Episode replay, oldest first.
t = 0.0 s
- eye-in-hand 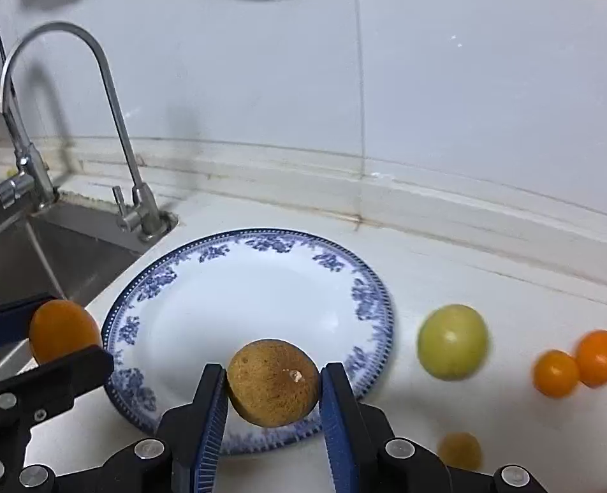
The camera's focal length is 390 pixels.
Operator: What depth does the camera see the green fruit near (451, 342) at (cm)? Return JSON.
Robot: {"answer_cm": 22.2}
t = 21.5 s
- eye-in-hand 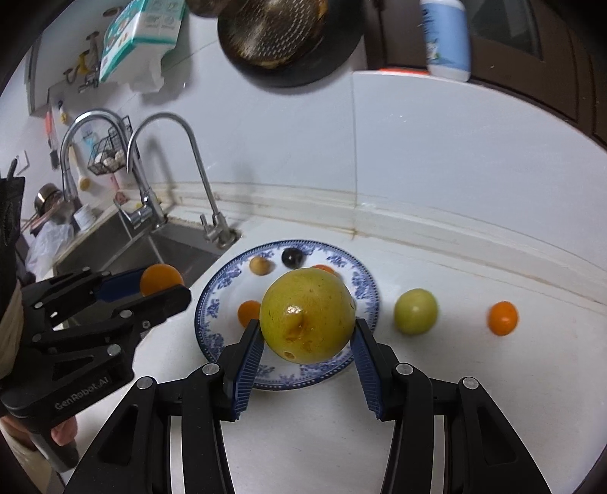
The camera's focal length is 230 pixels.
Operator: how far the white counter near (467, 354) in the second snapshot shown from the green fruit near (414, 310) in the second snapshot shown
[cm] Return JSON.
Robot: {"answer_cm": 8.5}
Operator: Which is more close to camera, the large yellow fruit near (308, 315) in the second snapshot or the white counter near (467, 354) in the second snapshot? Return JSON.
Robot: {"answer": "large yellow fruit"}
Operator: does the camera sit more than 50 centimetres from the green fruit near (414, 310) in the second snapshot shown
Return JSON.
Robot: {"answer": false}
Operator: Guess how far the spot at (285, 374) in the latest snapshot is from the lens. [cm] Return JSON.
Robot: {"answer_cm": 20.1}
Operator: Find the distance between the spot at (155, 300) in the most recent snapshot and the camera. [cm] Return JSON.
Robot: {"answer_cm": 11.7}
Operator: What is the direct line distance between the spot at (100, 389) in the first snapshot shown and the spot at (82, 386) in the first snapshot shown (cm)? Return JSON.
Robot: {"answer_cm": 14.2}
